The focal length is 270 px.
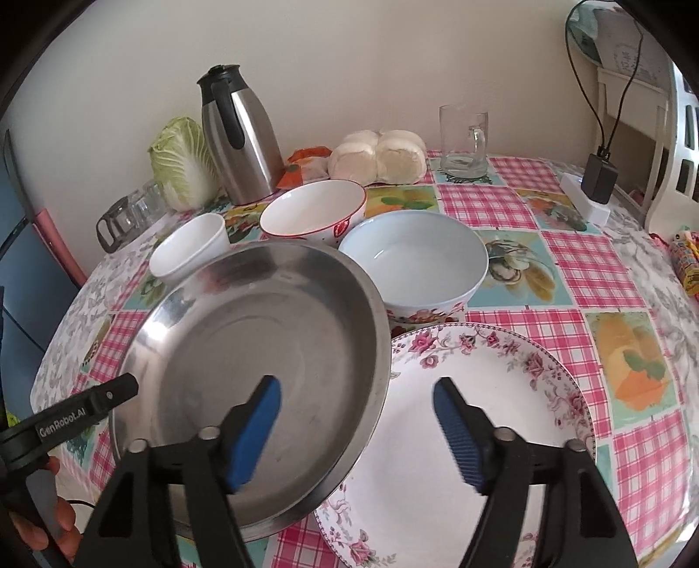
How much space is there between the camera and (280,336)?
0.20 meters

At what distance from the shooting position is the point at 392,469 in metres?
0.14

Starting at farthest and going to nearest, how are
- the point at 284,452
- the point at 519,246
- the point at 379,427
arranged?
the point at 519,246 > the point at 379,427 > the point at 284,452

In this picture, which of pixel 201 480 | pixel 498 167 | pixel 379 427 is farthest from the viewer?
pixel 498 167

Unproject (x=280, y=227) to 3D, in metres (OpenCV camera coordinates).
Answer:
(-0.080, -0.087, 0.272)

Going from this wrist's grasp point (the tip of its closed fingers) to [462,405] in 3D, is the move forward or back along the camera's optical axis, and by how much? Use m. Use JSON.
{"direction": "back", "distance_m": 0.042}

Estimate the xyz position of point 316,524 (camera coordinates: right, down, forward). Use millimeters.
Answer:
(-25, 139, 130)

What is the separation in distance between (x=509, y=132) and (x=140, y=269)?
81.1 cm

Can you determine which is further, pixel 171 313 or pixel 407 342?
pixel 171 313

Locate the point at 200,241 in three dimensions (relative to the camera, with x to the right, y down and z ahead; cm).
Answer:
(-21.3, -9.2, 32.0)

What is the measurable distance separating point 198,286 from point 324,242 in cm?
13.0

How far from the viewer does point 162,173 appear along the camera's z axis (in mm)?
387

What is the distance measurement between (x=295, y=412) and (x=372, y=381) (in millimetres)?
64

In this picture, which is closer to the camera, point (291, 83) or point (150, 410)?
point (150, 410)

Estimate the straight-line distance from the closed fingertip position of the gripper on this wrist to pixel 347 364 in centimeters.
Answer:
3.6

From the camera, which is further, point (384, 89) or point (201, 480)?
point (384, 89)

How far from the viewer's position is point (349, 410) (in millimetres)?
142

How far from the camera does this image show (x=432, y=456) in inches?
5.73

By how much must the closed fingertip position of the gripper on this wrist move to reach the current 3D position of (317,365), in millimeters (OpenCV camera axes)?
(-25, 2, 44)

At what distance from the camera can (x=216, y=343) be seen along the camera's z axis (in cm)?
20.6

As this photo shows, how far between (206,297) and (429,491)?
9.64 inches

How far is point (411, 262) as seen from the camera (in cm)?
22.5

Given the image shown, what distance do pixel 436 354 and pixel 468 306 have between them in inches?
2.57

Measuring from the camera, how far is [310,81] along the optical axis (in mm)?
407

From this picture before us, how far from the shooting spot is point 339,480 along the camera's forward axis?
3.76 inches

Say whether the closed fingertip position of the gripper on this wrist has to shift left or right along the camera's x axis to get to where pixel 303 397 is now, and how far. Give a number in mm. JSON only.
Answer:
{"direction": "left", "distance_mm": 33}

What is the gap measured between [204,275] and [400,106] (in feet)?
1.65
